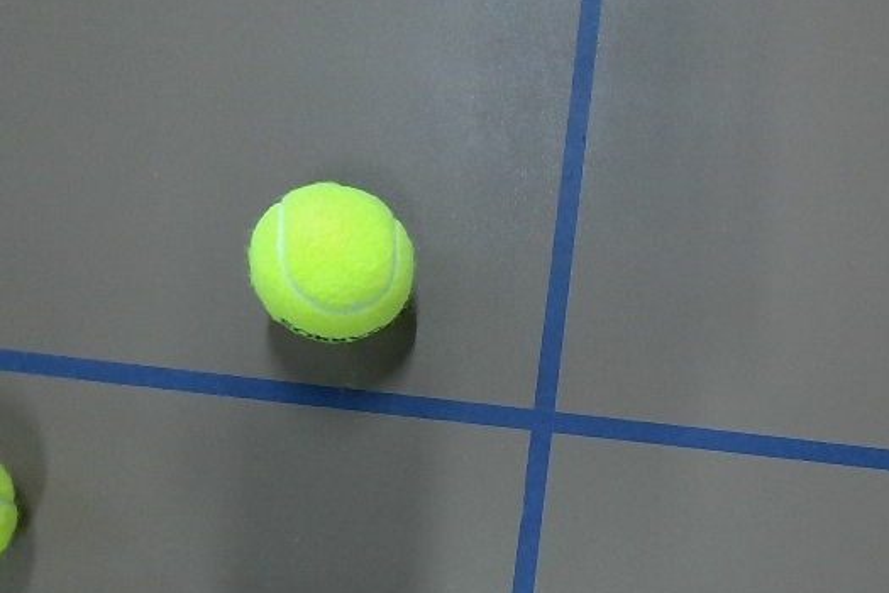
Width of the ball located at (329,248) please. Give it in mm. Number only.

66

